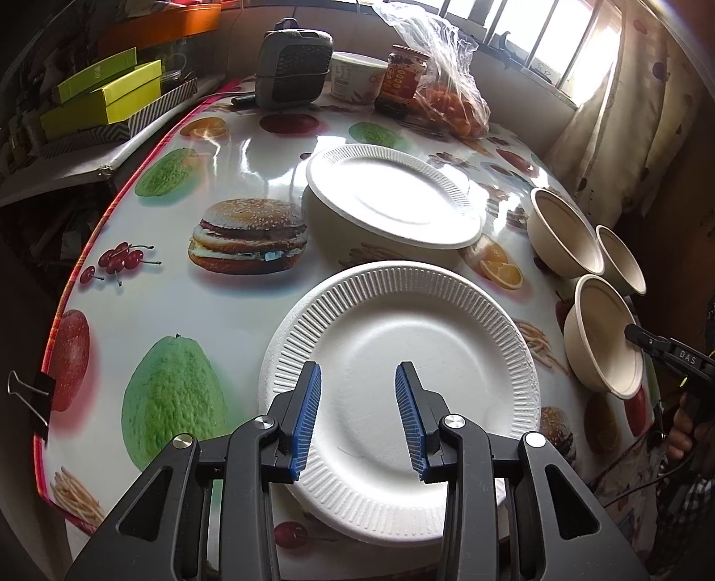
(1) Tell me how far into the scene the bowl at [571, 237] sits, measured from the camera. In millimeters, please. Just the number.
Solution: 277
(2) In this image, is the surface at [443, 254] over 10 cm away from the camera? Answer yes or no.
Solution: Yes.
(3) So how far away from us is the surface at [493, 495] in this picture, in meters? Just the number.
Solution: 0.047
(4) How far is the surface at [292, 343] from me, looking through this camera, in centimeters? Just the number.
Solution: 15.0
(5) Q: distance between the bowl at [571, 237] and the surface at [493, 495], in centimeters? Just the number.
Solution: 36.9
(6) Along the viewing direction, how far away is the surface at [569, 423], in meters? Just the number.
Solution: 0.167
